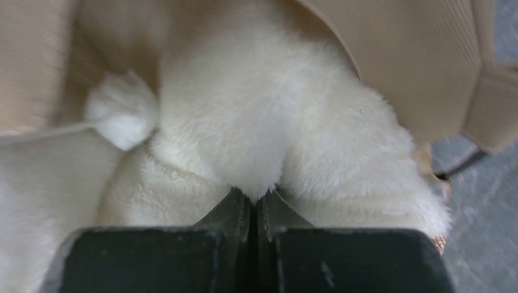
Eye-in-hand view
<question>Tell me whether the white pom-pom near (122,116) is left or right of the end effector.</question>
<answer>left</answer>
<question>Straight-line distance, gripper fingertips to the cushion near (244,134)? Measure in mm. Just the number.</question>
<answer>41</answer>
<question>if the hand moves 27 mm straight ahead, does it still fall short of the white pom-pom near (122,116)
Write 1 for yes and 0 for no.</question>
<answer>0</answer>
